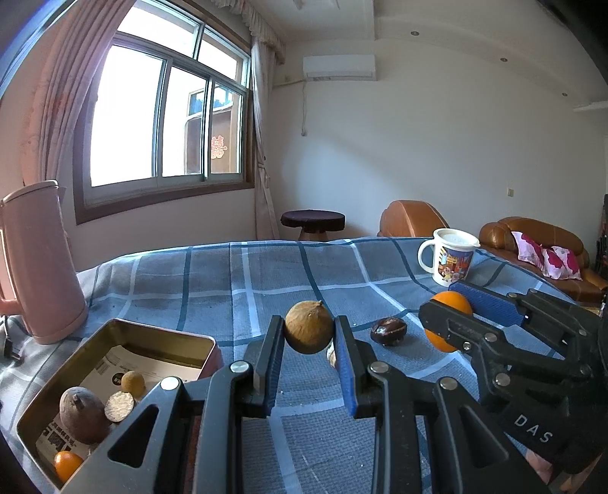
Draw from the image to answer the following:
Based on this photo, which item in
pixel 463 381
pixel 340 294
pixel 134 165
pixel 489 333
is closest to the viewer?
pixel 489 333

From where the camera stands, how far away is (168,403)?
5.4 cm

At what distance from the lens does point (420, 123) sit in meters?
1.985

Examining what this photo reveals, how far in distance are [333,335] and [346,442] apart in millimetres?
107

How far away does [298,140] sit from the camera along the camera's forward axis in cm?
238.7

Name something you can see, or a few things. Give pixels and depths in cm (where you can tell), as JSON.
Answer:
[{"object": "dark wrinkled fruit", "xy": [388, 331], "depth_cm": 24.8}, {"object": "table", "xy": [266, 273], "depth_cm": 38.2}, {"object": "white printed mug", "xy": [448, 258], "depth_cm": 37.8}, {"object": "pink kettle", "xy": [38, 262]}, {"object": "brown round fruit", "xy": [309, 332], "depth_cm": 10.7}, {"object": "metal tin", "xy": [125, 342], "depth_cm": 20.4}]

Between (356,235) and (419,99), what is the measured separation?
1781 mm

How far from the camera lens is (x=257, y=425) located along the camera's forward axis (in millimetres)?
152

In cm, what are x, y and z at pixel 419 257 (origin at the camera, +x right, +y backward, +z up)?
(23.0, -43.5, 0.9)

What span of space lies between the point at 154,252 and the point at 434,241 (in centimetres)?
53.8

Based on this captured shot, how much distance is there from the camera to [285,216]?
85.77 inches

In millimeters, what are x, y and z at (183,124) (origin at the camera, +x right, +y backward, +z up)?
(-907, -1330, 1019)

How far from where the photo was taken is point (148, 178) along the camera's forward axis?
111.2 centimetres

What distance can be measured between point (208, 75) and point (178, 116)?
0.487 metres

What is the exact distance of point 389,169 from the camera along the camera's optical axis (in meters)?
2.266

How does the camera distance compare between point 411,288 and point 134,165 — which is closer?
point 411,288

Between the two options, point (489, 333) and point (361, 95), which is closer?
point (489, 333)

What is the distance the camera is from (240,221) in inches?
87.09
